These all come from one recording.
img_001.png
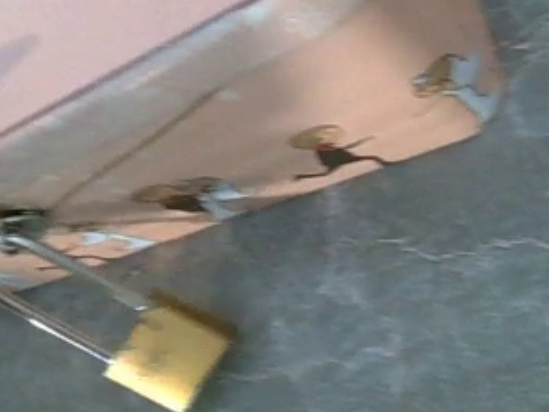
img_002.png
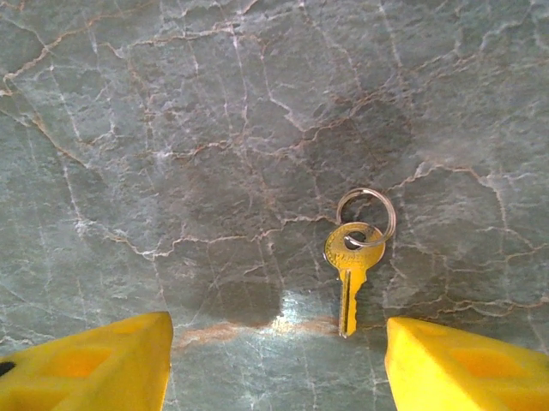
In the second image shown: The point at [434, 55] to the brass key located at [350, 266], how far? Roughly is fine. 0.05 meters.
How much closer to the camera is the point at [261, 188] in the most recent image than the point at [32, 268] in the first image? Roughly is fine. 0.15 meters.
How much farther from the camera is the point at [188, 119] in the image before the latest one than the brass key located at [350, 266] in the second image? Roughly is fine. 0.06 meters.
